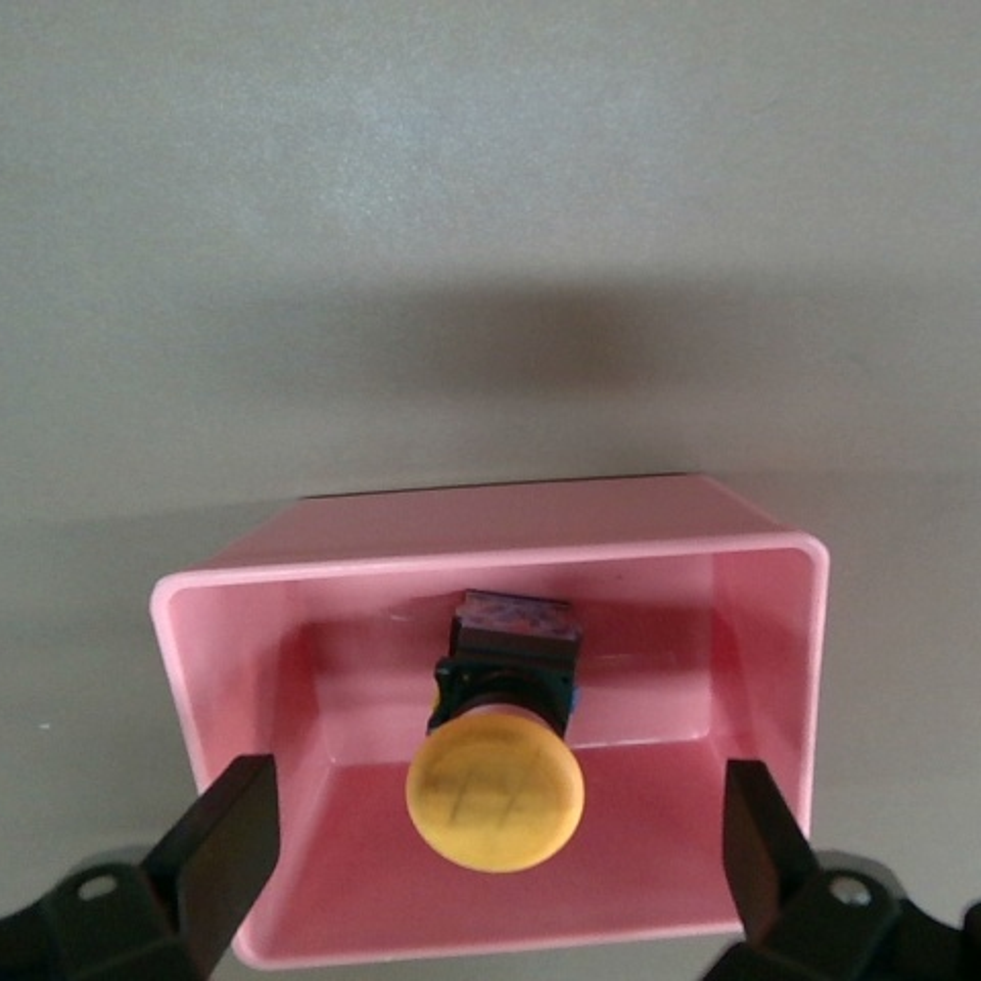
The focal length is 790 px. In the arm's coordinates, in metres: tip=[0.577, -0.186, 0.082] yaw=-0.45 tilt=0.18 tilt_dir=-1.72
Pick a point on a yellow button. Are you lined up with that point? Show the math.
Yellow button: pixel (497, 785)
Going straight down, the gripper lands at: (508, 770)
Offset right in the image ~ -0.003 m
Offset up in the image ~ -0.004 m
Image right, in the arm's axes = (cos(yaw), sin(yaw)) = (cos(-0.45), sin(-0.45)) = (0.900, -0.435)
Image up, in the arm's axes = (-sin(yaw), cos(yaw)) = (0.435, 0.900)
Move = offset right * image right + offset up * image up = -0.003 * (0.900, -0.435) + (-0.004) * (0.435, 0.900) = (-0.004, -0.002) m
Goal = tip + move = (0.577, -0.186) + (-0.004, -0.002) = (0.573, -0.188) m
Distance to move = sqrt((-0.004)**2 + (-0.002)**2) = 0.004 m
Lined up (within 0.02 m)? 0.004 < 0.02, so yes
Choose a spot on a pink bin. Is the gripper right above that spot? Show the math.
Pink bin: pixel (796, 655)
Going straight down, the gripper lands at: (508, 770)
Offset right in the image ~ 0.068 m
Offset up in the image ~ 0.014 m
Image right, in the arm's axes = (cos(yaw), sin(yaw)) = (cos(-0.45), sin(-0.45)) = (0.900, -0.435)
Image up, in the arm's axes = (-sin(yaw), cos(yaw)) = (0.435, 0.900)
Move = offset right * image right + offset up * image up = 0.068 * (0.900, -0.435) + 0.014 * (0.435, 0.900) = (0.067, -0.017) m
Goal = tip + move = (0.577, -0.186) + (0.067, -0.017) = (0.644, -0.203) m
Distance to move = sqrt(0.067**2 + (-0.017)**2) = 0.069 m
Lined up (within 0.02 m)? 0.069 >= 0.02, so no
